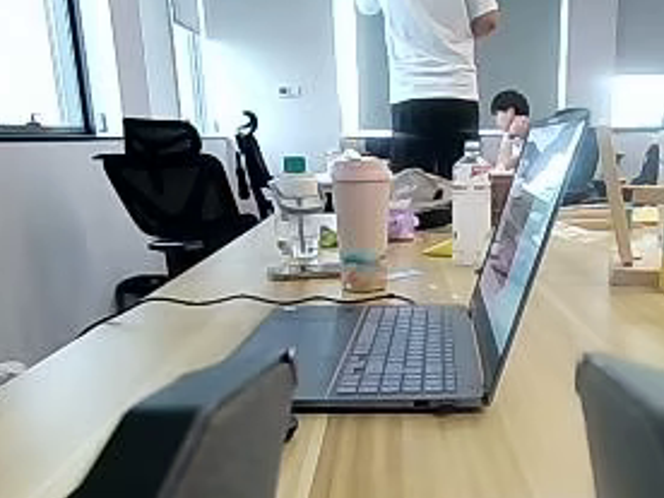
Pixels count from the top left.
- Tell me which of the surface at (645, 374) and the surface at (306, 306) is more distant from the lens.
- The surface at (306, 306)
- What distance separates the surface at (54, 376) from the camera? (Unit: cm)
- 68.4 cm
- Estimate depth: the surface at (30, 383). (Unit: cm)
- 67.7 cm
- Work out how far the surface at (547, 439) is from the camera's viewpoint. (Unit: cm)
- 44.1 cm
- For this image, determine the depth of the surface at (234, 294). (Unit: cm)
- 84.9 cm
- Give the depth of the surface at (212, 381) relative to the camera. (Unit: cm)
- 8.2 cm
